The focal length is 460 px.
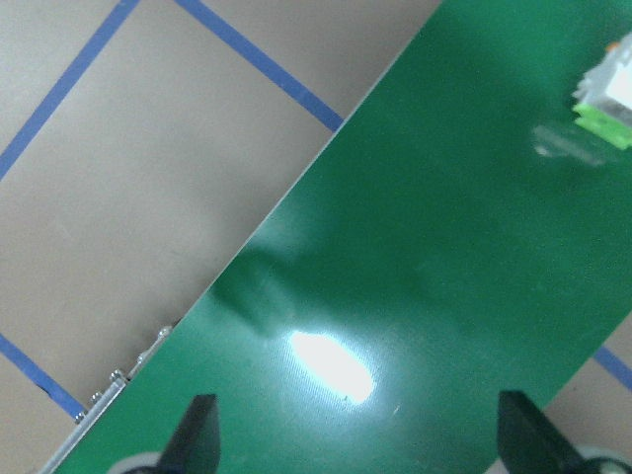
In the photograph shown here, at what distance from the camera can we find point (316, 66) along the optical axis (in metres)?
0.277

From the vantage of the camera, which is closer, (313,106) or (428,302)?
(428,302)

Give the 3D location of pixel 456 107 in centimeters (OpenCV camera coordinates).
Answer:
(6.0, -5.7, 20.4)

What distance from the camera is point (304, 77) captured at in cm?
27.8

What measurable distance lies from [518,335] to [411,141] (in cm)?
10.0

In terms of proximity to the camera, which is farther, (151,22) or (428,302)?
(151,22)

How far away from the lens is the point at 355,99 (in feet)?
0.908

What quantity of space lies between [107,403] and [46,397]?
109 mm

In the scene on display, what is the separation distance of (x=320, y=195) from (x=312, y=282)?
40 mm

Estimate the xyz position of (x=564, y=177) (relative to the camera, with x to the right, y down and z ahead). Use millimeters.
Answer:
(108, -25, 203)

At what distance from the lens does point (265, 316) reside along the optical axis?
0.211 m

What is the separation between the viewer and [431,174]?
20.6 centimetres

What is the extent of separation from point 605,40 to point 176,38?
0.232 meters

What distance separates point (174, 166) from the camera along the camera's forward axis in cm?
28.3

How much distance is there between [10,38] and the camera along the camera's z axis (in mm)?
285

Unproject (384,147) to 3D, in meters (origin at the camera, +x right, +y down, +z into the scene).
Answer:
(0.028, -0.039, 0.206)

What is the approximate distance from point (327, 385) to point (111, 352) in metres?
0.156

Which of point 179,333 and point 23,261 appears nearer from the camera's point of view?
point 179,333

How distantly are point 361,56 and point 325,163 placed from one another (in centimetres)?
10.5

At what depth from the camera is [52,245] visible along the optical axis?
11.33 inches

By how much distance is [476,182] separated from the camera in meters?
0.205
